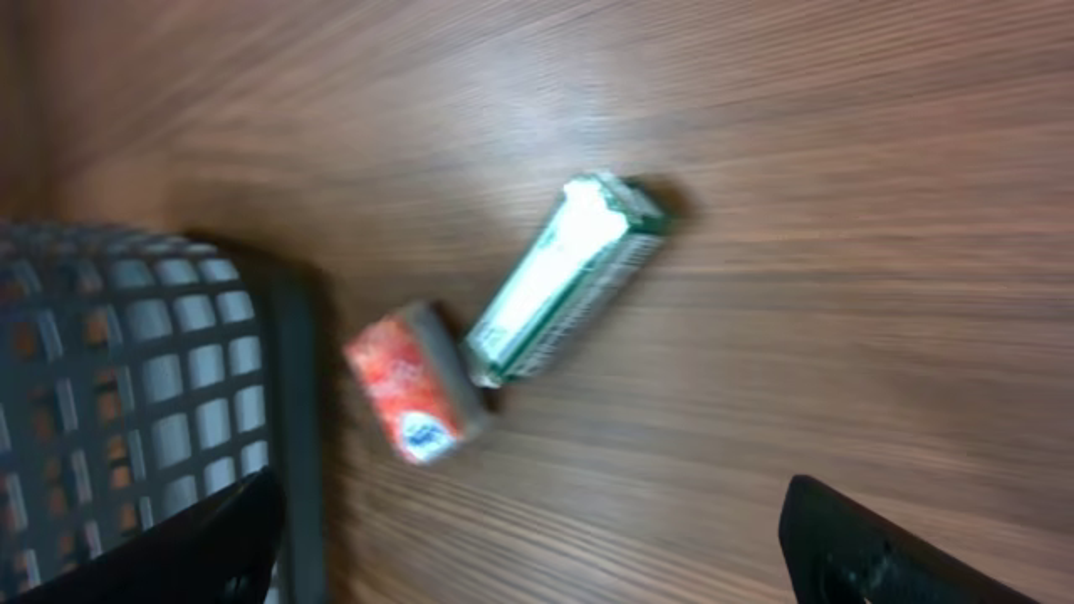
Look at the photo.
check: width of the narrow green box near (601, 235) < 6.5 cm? Yep
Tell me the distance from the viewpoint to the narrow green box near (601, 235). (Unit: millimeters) 196 mm
